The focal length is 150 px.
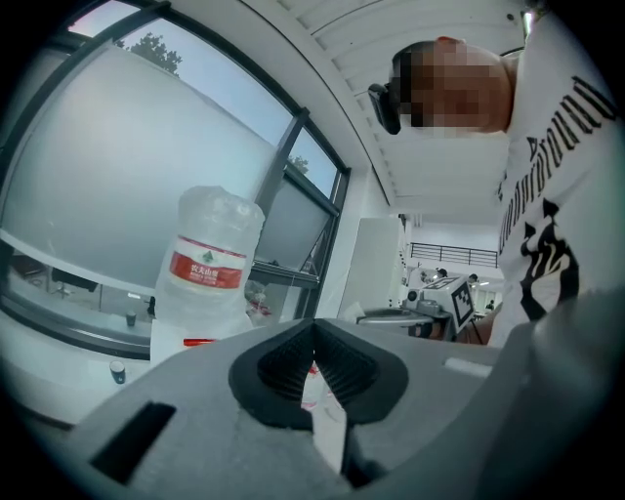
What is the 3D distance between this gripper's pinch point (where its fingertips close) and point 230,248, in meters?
0.336

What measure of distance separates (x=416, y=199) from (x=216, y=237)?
308.6 cm

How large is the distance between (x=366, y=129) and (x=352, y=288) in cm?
180.0

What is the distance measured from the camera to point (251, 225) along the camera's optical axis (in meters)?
0.411

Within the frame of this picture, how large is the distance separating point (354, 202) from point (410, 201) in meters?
1.572

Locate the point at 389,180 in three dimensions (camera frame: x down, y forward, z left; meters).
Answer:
(-1.124, 2.176, -1.291)

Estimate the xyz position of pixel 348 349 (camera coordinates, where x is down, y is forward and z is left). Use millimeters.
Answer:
(53, 66, -19)

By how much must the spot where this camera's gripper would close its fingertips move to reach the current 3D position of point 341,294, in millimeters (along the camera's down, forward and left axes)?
(411, 1285, -281)

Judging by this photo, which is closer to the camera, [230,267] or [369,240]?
[230,267]

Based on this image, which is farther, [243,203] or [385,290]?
[385,290]

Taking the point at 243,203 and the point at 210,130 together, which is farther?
the point at 210,130

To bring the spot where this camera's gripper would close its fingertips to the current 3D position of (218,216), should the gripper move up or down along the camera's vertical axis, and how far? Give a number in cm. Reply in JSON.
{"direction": "up", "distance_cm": 13.3}

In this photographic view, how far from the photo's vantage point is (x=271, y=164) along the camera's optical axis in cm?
102.6

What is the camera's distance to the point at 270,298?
5.410 ft

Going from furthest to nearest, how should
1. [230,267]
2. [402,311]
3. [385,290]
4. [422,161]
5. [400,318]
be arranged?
[422,161], [385,290], [230,267], [402,311], [400,318]

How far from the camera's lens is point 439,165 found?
1502mm

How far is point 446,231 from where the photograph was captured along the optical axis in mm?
6042

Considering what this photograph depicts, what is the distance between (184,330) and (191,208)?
0.325 meters

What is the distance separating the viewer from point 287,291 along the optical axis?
1.744m

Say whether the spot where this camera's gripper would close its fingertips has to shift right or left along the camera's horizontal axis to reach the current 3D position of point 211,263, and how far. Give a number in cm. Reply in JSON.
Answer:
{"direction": "left", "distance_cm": 25.5}

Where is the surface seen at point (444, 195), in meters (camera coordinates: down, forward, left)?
(-0.905, 1.987, -2.328)

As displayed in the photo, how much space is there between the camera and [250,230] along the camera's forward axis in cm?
41.2

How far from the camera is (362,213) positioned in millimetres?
1588

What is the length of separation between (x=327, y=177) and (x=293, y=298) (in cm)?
153.3

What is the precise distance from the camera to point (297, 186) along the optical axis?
1248mm

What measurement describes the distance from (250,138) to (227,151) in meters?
0.225

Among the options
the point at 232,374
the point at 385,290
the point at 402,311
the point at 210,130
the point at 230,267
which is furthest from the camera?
the point at 385,290
